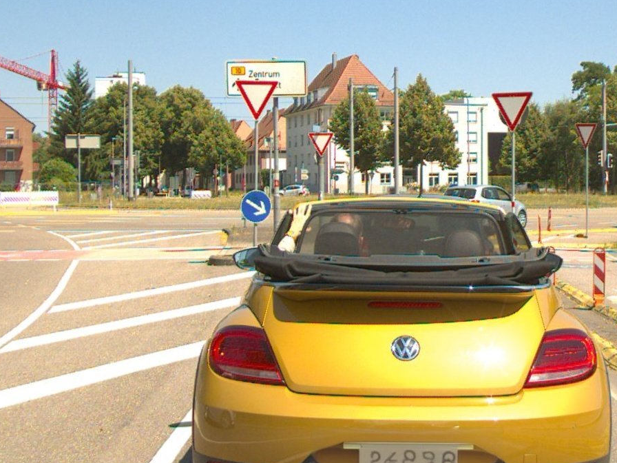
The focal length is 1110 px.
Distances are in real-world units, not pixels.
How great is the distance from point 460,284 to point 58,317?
9820mm

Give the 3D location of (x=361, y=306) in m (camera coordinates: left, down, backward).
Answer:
(-0.22, 0.29, -4.55)

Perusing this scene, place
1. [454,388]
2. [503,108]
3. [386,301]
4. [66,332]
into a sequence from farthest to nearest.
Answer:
[503,108] → [66,332] → [386,301] → [454,388]

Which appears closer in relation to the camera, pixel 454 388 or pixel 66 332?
pixel 454 388

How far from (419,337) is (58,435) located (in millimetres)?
3338

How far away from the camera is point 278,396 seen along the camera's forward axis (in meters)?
4.34

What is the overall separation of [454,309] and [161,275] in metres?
15.5

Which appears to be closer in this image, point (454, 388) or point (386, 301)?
point (454, 388)

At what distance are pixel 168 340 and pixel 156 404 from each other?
3.31m

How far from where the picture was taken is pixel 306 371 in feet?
14.4

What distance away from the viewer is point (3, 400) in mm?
8337

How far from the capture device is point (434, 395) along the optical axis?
4.27 meters

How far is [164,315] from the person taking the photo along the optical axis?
13.5 metres

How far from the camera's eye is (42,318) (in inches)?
542

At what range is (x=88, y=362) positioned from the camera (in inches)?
394

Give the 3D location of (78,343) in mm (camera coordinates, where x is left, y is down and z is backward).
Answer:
(2271, 1052, -11366)

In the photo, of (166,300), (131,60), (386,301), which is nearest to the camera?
(386,301)

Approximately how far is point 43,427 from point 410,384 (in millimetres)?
3703

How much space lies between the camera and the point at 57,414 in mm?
7738

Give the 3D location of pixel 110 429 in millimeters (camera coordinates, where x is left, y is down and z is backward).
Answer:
(1238, 1187, -7225)

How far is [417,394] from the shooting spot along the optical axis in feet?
13.9

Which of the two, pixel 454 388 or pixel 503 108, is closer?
pixel 454 388

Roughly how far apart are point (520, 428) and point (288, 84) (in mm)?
21768
